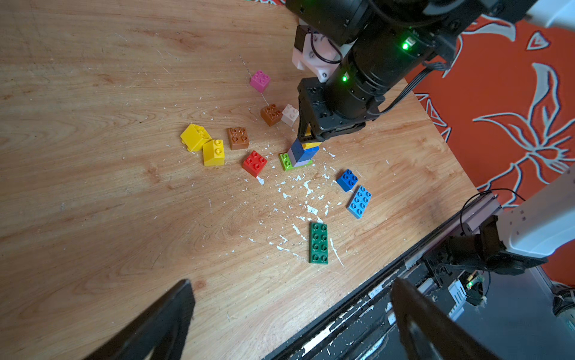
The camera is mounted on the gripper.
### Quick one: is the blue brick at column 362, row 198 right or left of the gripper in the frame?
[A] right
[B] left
[A] right

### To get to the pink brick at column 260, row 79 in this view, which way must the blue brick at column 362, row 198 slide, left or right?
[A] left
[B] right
[A] left

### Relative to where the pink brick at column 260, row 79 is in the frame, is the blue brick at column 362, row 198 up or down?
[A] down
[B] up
[A] down

